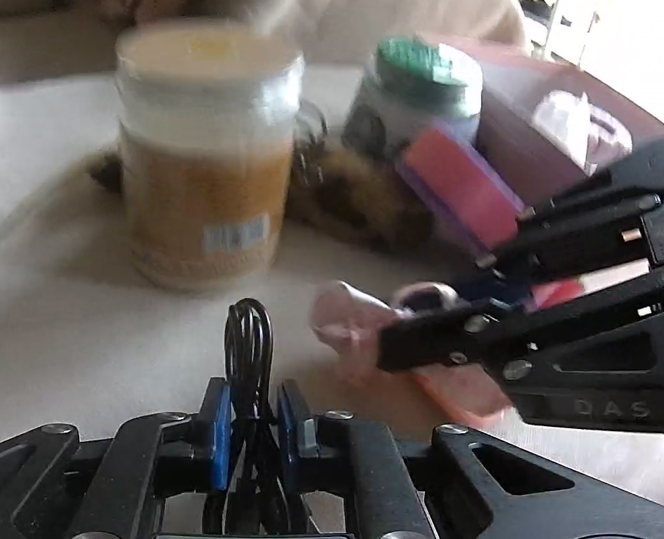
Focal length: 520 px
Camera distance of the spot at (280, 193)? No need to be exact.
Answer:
About 0.22 m
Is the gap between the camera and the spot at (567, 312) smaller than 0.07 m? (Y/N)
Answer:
N
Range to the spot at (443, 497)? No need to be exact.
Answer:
About 0.09 m
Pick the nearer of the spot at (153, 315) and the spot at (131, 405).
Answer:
The spot at (131, 405)
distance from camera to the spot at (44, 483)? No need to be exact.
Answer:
About 0.07 m
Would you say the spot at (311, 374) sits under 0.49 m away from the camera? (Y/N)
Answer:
Y
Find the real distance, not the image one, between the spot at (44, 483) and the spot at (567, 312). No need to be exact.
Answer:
About 0.13 m
